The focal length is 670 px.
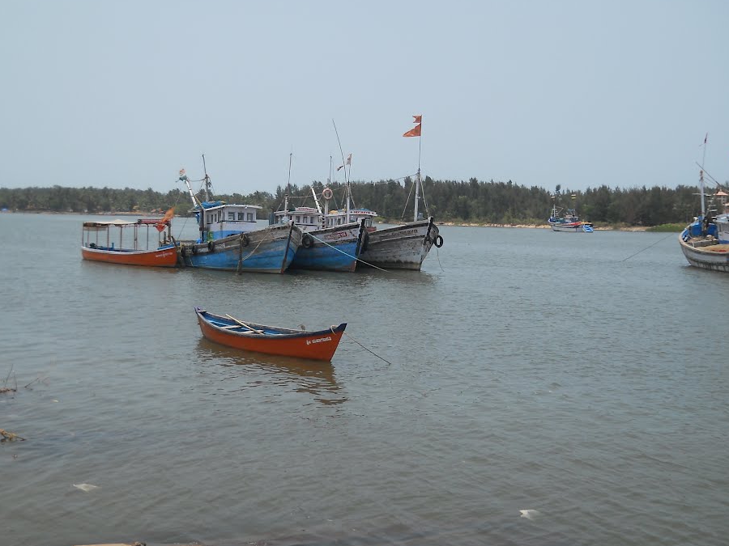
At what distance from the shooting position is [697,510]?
935 cm

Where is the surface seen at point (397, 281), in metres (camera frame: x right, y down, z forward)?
(1.84, 0.46, 37.84)

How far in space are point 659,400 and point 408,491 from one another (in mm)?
7729

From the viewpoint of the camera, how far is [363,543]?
8.00 metres

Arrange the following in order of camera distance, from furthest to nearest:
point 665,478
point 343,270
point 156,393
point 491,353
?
point 343,270 → point 491,353 → point 156,393 → point 665,478

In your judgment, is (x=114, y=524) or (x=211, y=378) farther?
(x=211, y=378)

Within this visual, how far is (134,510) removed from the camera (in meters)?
8.58

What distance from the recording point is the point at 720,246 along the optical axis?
152 ft

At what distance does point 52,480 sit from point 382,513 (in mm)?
4694

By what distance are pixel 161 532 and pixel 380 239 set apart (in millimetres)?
34920

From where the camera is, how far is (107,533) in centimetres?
794

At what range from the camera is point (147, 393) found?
13.8 metres

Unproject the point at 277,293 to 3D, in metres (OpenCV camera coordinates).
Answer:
(-4.07, 0.95, 31.12)

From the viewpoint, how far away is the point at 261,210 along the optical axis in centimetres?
4278

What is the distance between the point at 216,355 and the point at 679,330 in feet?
54.2

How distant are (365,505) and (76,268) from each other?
36.1 m

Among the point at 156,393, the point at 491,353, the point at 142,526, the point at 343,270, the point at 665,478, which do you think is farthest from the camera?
the point at 343,270

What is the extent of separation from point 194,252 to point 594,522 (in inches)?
1361

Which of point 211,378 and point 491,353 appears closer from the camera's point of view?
point 211,378

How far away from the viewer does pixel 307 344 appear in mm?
16812

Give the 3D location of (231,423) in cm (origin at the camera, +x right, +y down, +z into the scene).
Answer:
(-245, 277, 1219)

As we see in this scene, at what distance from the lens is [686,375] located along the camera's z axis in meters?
17.1

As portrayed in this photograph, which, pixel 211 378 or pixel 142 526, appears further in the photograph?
pixel 211 378
